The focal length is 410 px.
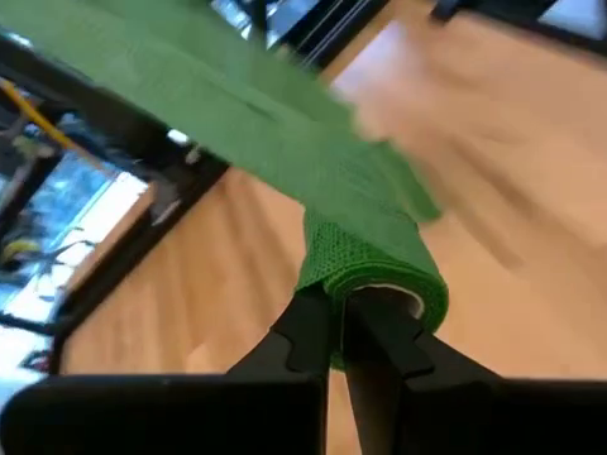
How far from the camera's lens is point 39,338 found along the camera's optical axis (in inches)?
111.76

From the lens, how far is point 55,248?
3254mm

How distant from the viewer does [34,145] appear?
1666 mm

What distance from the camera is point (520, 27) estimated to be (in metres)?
0.340

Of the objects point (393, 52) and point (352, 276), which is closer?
point (352, 276)

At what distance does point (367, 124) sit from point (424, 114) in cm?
6.3

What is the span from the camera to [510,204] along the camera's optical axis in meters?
0.281

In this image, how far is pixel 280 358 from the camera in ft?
0.213

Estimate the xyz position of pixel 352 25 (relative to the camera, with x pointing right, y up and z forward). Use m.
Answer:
(0.059, 0.246, 0.500)

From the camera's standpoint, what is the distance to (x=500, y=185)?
0.955 feet

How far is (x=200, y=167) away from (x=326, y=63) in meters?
0.223

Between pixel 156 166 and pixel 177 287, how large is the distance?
0.169m

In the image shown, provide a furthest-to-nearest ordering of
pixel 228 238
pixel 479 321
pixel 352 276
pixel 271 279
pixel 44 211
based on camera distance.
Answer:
pixel 44 211
pixel 228 238
pixel 271 279
pixel 479 321
pixel 352 276

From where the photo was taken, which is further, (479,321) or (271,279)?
(271,279)

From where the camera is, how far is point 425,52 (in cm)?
39.9

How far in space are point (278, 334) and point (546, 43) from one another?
34.5cm

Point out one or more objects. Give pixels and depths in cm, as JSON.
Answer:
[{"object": "small roll", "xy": [373, 268], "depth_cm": 9.6}]

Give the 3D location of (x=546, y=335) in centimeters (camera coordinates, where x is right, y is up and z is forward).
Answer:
(13.8, -6.2, 23.4)
